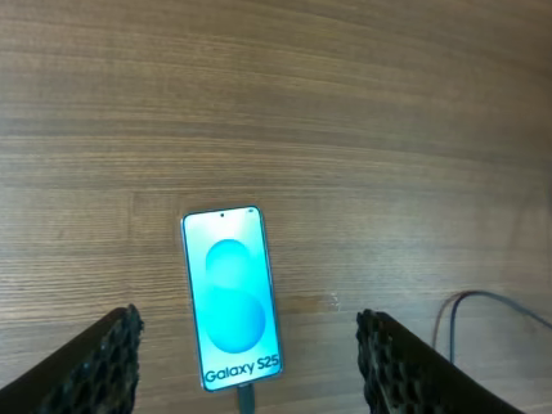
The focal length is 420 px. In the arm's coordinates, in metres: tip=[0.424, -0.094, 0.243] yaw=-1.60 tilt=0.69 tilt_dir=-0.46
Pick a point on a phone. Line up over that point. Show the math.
Phone: at (224, 233)
Spot straight below the gripper: (151, 274)
Error right in the image: about 0.058 m
Error up in the image: about 0.034 m
Image right, in the arm's axes = (cos(yaw), sin(yaw)) = (cos(-1.60), sin(-1.60)) = (-0.029, -1.000)
Image up, in the arm's axes = (-sin(yaw), cos(yaw)) = (1.000, -0.029)
Move = error right * image right + error up * image up = 0.058 * (-0.029, -1.000) + 0.034 * (1.000, -0.029) = (0.032, -0.059) m
Target = tip + move = (0.424, -0.094) + (0.032, -0.059) = (0.456, -0.153) m
Distance to move = sqrt(0.032^2 + (-0.059)^2) = 0.067 m
Lined up already (within 0.02 m)? 0.067 >= 0.02, so no
